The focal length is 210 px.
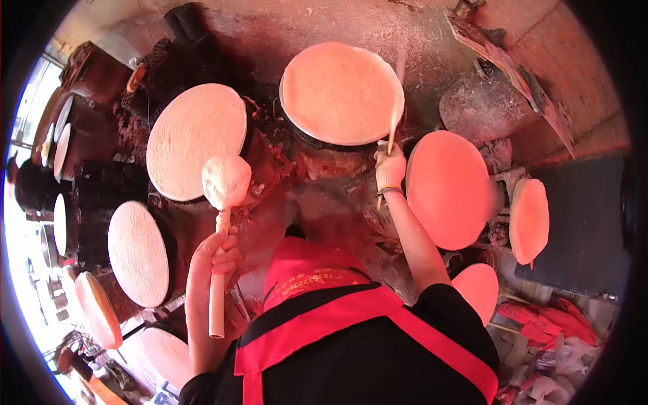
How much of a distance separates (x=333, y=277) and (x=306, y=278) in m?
0.06

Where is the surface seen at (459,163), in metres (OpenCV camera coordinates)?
(0.431, -0.128, 0.529)

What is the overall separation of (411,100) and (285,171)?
0.98 m

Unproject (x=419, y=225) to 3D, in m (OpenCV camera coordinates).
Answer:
(0.214, 0.045, 0.411)

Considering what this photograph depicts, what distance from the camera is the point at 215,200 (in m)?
0.36

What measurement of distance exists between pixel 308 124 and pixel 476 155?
56.8cm

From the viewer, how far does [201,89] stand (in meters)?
0.51

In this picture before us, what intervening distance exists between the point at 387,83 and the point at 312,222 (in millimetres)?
971

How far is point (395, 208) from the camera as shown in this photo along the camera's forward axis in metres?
0.43

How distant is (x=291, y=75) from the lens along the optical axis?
53.2 centimetres

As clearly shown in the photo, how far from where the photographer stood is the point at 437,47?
0.68m

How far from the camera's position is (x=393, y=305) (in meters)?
0.23

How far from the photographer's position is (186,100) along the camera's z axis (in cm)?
50.3

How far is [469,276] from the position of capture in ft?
1.71

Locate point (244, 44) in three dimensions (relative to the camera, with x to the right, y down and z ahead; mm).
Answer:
(-486, -1017, 955)

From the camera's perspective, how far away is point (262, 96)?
1370mm
